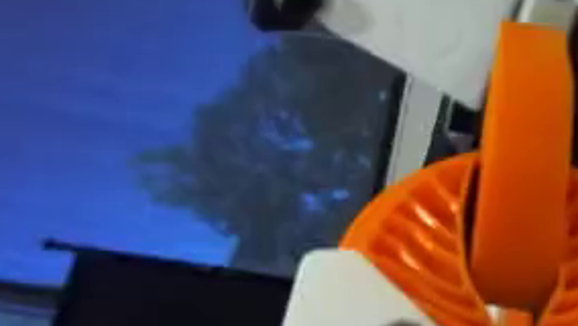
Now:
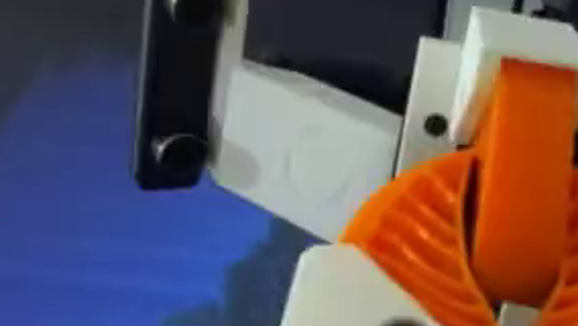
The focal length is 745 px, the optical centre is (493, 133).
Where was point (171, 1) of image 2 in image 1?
out of view
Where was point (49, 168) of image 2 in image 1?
out of view
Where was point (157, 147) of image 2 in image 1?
out of view
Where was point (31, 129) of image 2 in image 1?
out of view
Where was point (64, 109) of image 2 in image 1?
out of view
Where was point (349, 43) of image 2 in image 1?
out of view
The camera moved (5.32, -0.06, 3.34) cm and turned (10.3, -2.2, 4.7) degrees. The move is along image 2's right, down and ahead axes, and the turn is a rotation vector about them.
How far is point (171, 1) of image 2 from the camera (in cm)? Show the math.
Match in image 1: out of view, so can't triangulate
Estimated depth ≈ 29.8 cm
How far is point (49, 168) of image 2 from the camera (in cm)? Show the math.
Match in image 1: out of view, so can't triangulate
Estimated depth ≈ 225.2 cm
